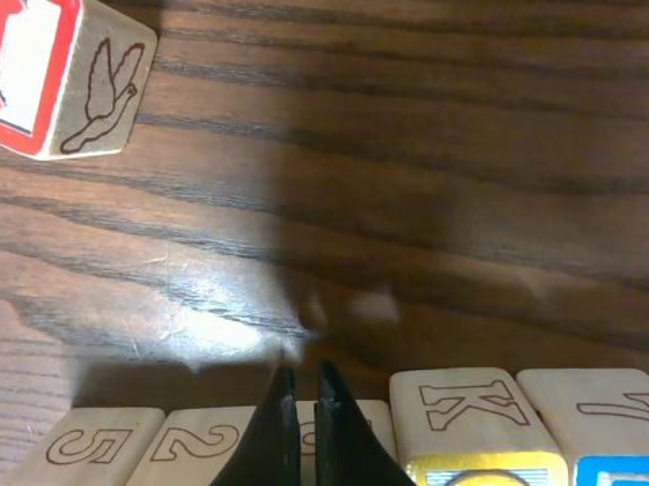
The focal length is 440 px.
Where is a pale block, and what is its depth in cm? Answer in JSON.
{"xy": [473, 436], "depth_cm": 8.4}
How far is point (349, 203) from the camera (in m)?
0.104
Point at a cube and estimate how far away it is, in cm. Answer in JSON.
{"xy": [25, 69], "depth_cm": 7.5}
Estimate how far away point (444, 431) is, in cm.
8.6
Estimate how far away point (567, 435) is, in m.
0.086
